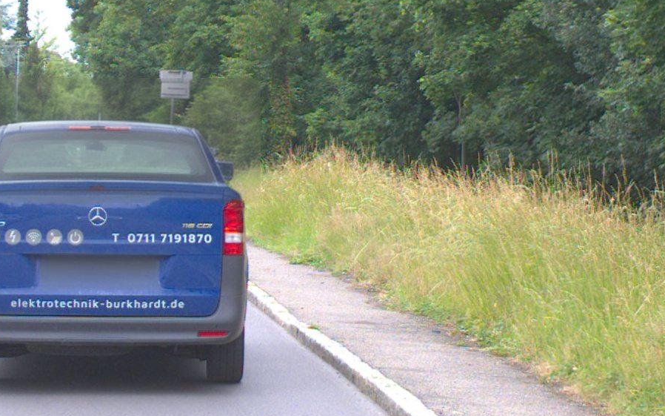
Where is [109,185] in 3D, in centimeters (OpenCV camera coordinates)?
(-130, -13, 1478)

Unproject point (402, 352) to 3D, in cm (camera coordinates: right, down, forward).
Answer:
(55, 113, 2003)

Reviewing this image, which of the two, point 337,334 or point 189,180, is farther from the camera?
point 337,334

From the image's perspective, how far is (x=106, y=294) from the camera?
14.9 meters

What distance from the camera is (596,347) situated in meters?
16.2

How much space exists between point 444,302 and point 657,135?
20.8 meters

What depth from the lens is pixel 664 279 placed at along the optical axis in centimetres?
1552

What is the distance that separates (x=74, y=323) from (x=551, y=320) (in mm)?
4914

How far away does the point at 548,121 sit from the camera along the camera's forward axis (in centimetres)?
5786

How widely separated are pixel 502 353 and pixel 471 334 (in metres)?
1.78

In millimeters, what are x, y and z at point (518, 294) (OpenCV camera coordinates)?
(1473, 684, 20293)

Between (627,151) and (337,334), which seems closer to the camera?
(337,334)

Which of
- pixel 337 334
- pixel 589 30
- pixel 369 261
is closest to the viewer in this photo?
pixel 337 334

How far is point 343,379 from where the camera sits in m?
18.0

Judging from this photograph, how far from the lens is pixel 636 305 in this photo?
1573 centimetres

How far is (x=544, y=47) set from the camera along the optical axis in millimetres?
50384

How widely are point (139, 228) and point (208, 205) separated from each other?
1.41 ft

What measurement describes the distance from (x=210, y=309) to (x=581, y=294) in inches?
165

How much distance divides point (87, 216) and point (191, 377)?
161cm

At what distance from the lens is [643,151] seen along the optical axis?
47.7 metres

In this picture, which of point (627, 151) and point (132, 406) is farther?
point (627, 151)

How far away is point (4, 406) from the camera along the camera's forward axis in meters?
15.5

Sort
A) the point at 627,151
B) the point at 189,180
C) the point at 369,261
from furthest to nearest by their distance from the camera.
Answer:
the point at 627,151 > the point at 369,261 > the point at 189,180
